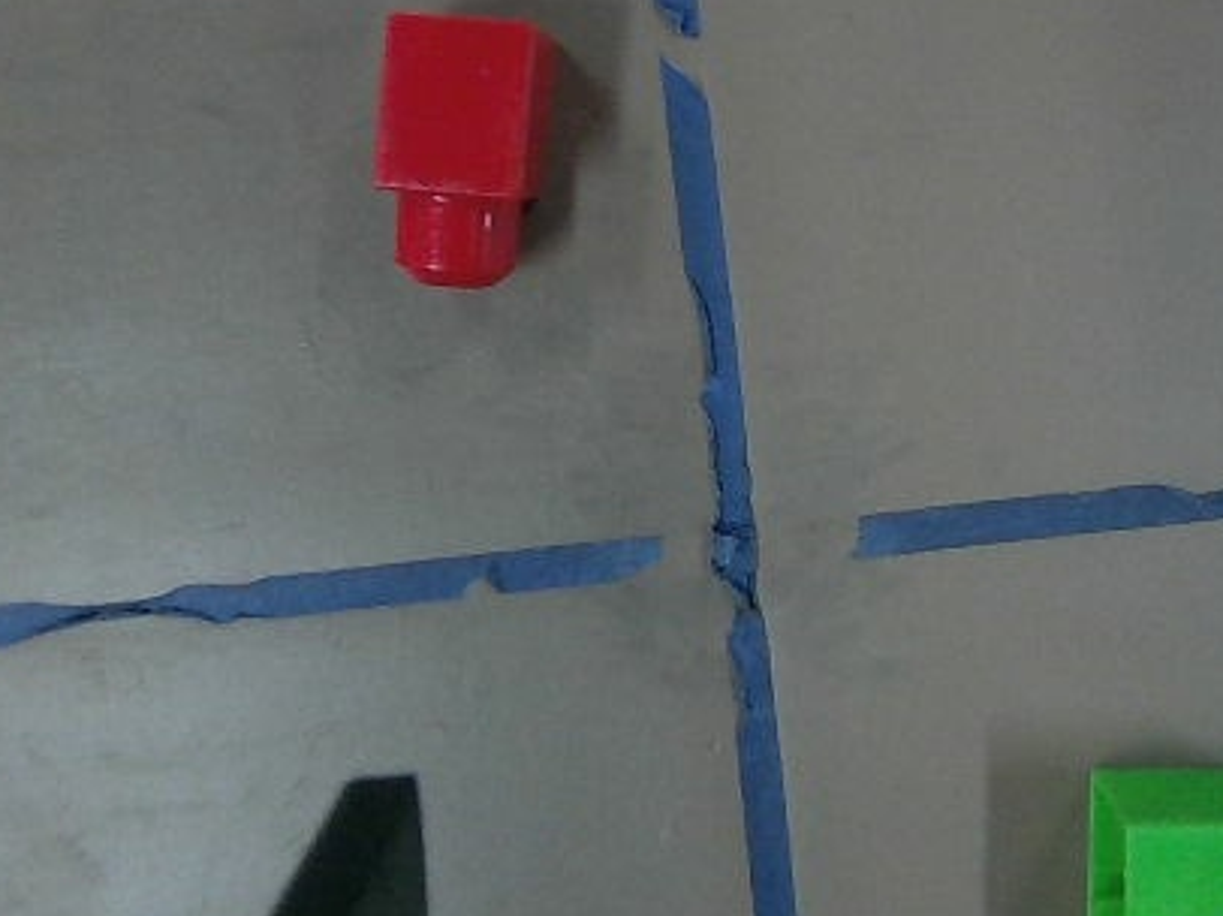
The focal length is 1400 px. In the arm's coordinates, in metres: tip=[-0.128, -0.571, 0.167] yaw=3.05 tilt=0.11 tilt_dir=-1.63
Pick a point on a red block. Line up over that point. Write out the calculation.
Red block: at (468, 79)
Where the gripper would land: (795, 543)
Gap right in the image ~ -0.067 m
Gap up in the image ~ 0.104 m
Image right, in the arm's axes = (cos(yaw), sin(yaw)) = (cos(3.05), sin(3.05)) = (-0.996, 0.091)
Image up, in the arm's axes = (-sin(yaw), cos(yaw)) = (-0.091, -0.996)
Move = gap right * image right + gap up * image up = -0.067 * (-0.996, 0.091) + 0.104 * (-0.091, -0.996) = (0.057, -0.110) m
New position = tip + move = (-0.128, -0.571) + (0.057, -0.110) = (-0.071, -0.681) m
Length of the move = sqrt(0.057**2 + (-0.110)**2) = 0.124 m
Lined up before the move (within 0.02 m)? 0.124 >= 0.02, so no
